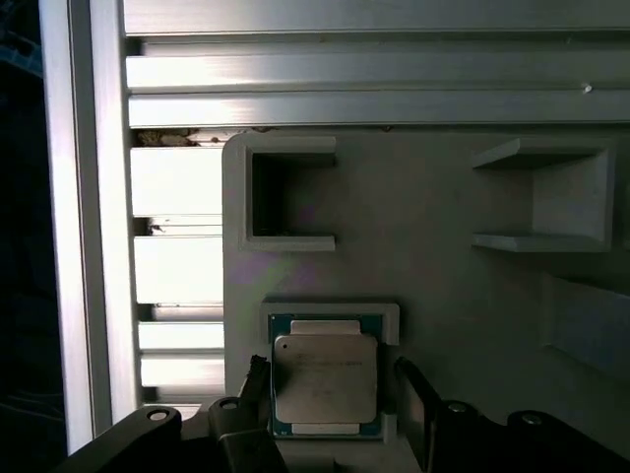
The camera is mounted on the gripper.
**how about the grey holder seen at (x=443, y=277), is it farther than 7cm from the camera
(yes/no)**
Yes.

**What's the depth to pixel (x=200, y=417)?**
I'd estimate 11.3cm.

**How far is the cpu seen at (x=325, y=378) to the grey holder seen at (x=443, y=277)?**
Straight line: 6.7cm.

